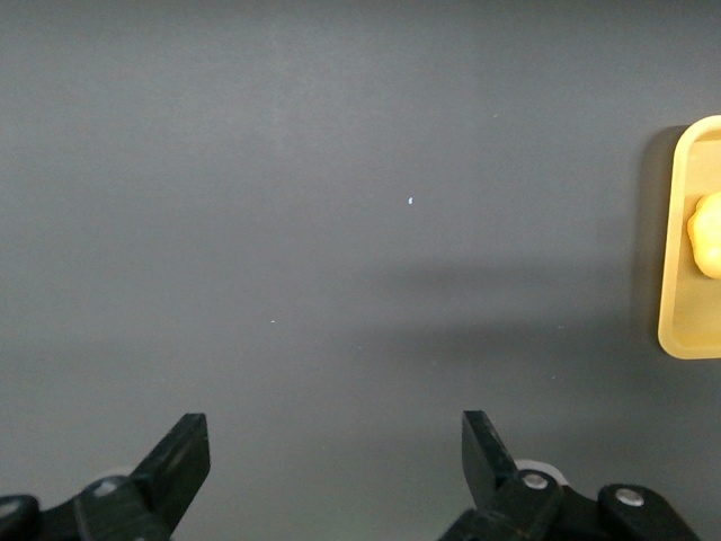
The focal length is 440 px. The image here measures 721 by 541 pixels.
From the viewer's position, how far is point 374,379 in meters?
0.541

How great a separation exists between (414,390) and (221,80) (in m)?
0.420

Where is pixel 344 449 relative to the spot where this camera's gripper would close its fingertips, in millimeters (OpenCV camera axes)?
(-15, 164, 402)

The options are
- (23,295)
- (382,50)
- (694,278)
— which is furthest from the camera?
(23,295)

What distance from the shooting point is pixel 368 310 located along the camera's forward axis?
52.0 centimetres

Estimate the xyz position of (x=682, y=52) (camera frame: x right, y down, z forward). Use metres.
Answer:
(0.324, -0.227, 0.442)

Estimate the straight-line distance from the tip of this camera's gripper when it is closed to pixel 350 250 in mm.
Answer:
352

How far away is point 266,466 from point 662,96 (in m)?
0.636

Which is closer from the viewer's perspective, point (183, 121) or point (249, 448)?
point (183, 121)

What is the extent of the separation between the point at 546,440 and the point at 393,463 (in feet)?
0.648

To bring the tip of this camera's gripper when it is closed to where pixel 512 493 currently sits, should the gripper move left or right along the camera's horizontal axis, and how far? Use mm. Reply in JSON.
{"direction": "right", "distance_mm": 45}

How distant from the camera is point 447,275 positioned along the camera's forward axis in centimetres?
50.7

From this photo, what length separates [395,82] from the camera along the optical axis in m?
0.461

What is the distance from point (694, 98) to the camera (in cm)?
45.1

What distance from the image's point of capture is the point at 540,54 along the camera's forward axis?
44.8 cm

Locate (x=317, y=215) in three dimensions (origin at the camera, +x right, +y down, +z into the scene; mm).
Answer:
(-53, -68, 497)

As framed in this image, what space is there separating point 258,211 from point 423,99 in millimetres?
219

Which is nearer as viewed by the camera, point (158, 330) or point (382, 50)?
point (382, 50)

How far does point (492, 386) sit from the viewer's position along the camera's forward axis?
53.6 centimetres

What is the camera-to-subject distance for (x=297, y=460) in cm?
57.3

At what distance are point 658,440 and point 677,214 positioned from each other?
289 millimetres

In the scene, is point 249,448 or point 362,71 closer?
point 362,71

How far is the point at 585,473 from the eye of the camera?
0.559m

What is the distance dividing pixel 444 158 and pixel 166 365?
0.422 meters

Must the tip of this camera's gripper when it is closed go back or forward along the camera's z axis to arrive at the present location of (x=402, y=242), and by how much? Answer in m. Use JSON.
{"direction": "forward", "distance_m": 0.336}

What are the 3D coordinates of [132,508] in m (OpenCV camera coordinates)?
(-0.050, 0.051, 0.094)

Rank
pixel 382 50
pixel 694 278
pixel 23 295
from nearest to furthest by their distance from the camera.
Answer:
pixel 382 50 < pixel 694 278 < pixel 23 295
